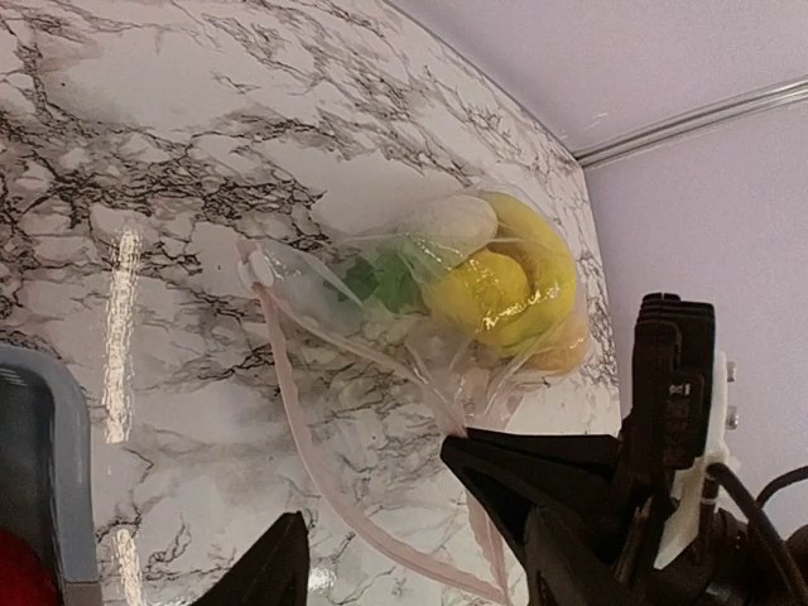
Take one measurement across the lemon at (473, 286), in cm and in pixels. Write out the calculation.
Real span ≈ 5.2 cm
Edge pixels: (460, 265), (499, 326)
Apparent span = √((499 - 460)² + (326 - 265)²) = 72 px
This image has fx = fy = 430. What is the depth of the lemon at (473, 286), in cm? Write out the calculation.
Depth = focal length × real span / apparent span = 430 × 5.2 / 72 = 31.1 cm
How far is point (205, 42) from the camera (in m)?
0.226
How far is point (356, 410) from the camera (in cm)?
26.9
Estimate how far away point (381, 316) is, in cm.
28.9
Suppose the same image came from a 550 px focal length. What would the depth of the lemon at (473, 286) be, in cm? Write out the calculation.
Depth = focal length × real span / apparent span = 550 × 5.2 / 72 = 39.7 cm
